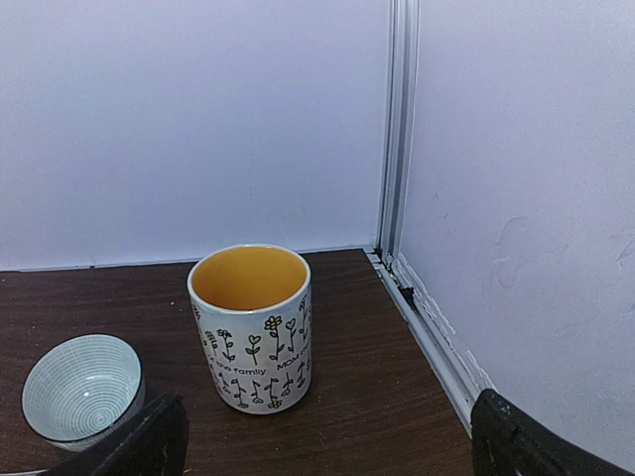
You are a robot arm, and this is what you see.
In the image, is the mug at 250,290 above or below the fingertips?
above

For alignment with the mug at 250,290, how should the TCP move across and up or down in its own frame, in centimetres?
left 6.2, down 6.5

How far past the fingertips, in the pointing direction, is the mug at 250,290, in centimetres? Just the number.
17.2

